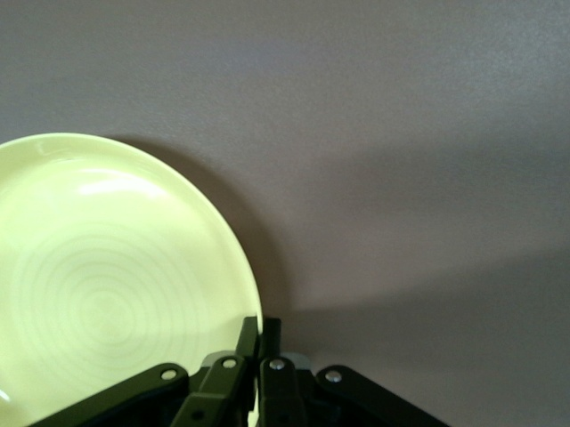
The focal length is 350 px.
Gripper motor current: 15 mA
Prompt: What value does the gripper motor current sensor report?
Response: 15 mA

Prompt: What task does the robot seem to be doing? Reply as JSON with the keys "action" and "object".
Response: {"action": "gripping or positioning at the rim", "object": "yellow-green plate"}

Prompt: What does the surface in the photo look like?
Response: Plain, smooth and grey

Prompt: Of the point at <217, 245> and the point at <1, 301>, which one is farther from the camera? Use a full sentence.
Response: Between the point at <1, 301> and the point at <217, 245>, the more distant from the lens is the point at <1, 301>.

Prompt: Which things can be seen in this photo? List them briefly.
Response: A yellow-green plate and a black gripper

